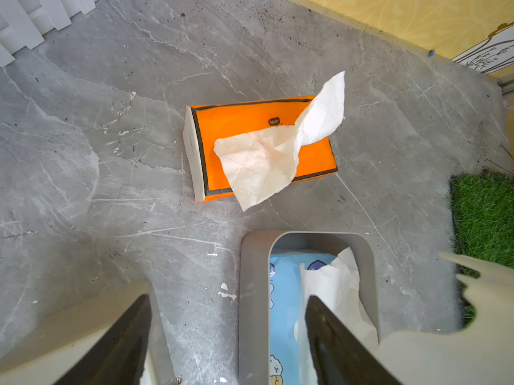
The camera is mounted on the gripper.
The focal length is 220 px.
**Which is closer to your fingertips, the white tissue sheet at pixel x=263, y=163 or the orange tissue pack at pixel x=232, y=123?
1: the orange tissue pack
2: the white tissue sheet**
2

**Distance from the jaw tips to the grey plastic tissue box at pixel x=252, y=298 along the approach axis?
1: 0.180m
2: 0.090m
3: 0.726m
4: 0.362m**
2

**L/R offset to the grey plastic tissue box at pixel x=252, y=298 from the tips?
1: 0.028m to the left
2: 0.028m to the right**
2

**Is the blue plastic tissue pack at pixel x=284, y=298 to the gripper's left or to its right?
1: right
2: left**
1

